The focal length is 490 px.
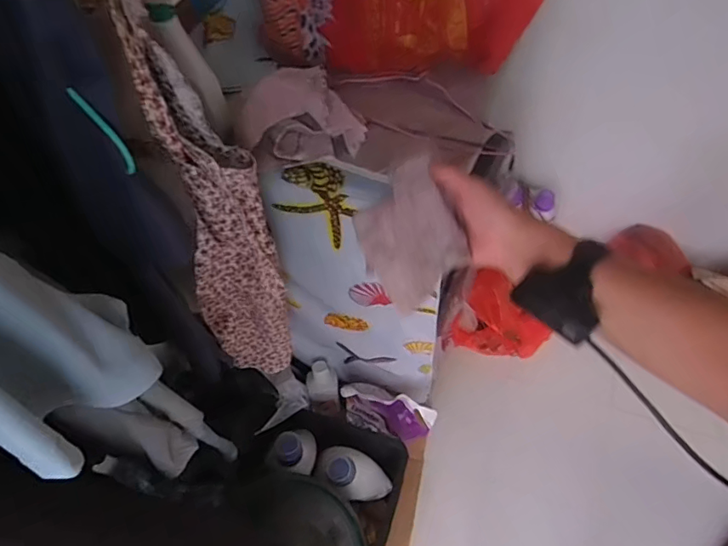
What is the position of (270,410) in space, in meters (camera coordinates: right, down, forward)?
(-0.210, 0.309, 1.115)

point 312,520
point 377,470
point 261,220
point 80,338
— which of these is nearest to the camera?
point 80,338

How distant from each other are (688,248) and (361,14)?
4.592 feet

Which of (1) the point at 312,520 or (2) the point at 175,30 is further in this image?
(1) the point at 312,520

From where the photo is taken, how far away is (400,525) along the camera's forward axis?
1.207 metres

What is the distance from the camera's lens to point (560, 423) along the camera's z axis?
4.318ft

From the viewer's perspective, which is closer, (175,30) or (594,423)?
(175,30)

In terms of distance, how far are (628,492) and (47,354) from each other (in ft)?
4.398

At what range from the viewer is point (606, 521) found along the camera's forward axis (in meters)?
1.201

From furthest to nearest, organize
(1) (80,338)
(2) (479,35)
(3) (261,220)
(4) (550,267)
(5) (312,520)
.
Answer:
(5) (312,520), (2) (479,35), (3) (261,220), (4) (550,267), (1) (80,338)

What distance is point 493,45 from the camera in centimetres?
74.3

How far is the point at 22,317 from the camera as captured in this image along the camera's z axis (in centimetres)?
25.5

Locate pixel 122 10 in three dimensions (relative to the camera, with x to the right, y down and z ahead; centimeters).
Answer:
(-19.1, -20.8, 40.0)

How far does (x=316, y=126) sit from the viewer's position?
75.6 cm

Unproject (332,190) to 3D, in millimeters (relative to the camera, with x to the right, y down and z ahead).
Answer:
(-45, -122, 723)

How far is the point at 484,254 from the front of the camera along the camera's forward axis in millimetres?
479

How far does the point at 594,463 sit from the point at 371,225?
108.1 centimetres

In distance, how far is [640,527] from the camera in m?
1.172

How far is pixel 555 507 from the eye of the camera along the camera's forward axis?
48.89 inches

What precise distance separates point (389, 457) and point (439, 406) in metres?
0.297

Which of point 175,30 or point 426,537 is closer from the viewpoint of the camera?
point 175,30

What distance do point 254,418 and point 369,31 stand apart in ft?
2.656

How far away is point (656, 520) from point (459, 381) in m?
0.578
